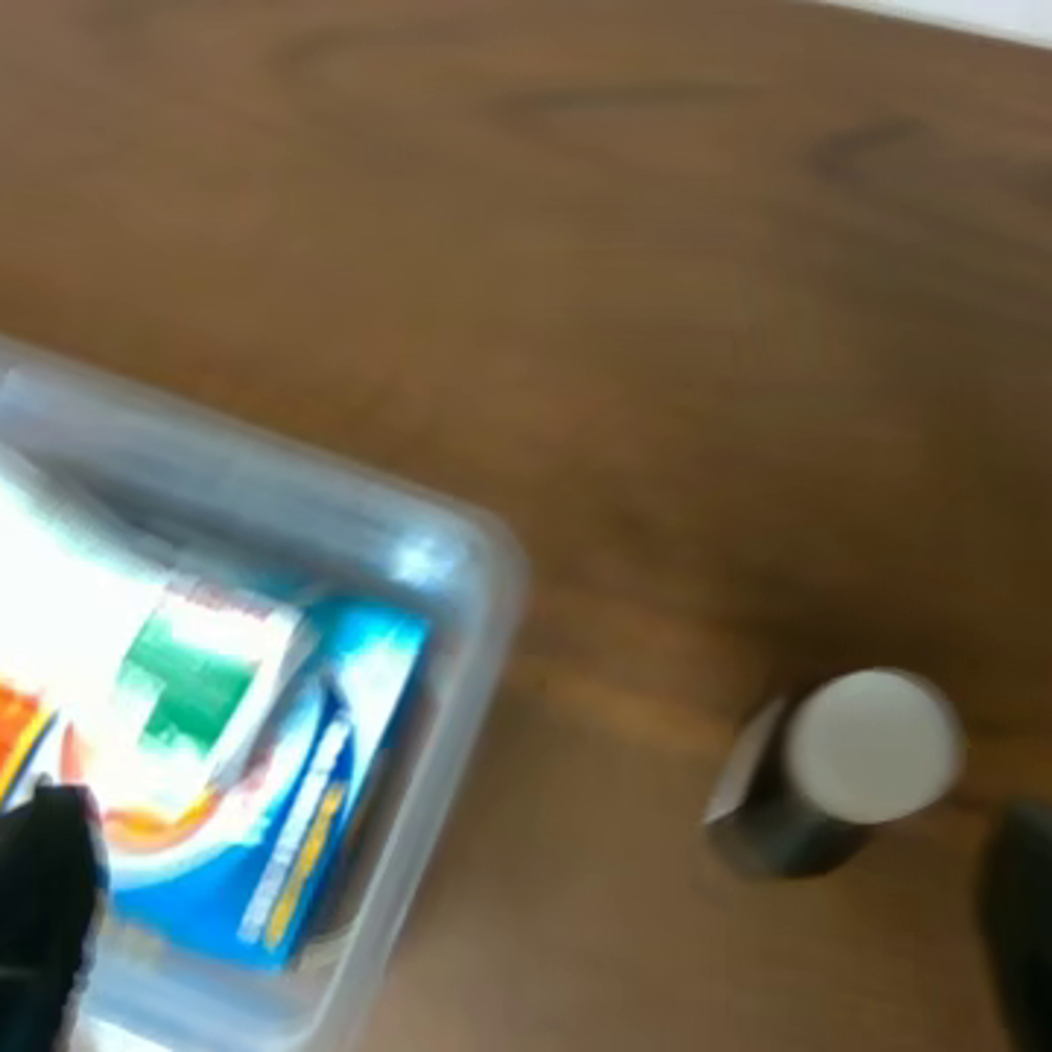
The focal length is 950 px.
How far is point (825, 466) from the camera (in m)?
0.339
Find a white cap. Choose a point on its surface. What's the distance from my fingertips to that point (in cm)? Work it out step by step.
Where the fingertips would meet: pixel (535, 870), depth ≈ 9.5 cm
White cap: pixel (875, 732), depth ≈ 19.5 cm
Forward = object depth - fingertip depth = 19.5 - 9.5 = 10.0 cm
Right of the fingertips ≈ 7.0 cm
Down from the fingertips ≈ 0.9 cm
Distance = √(forward² + right² + down²) = √(10.0² + 7.0² + 0.9²) = 12.2 cm
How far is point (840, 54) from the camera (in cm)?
41.3
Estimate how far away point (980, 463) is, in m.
0.339
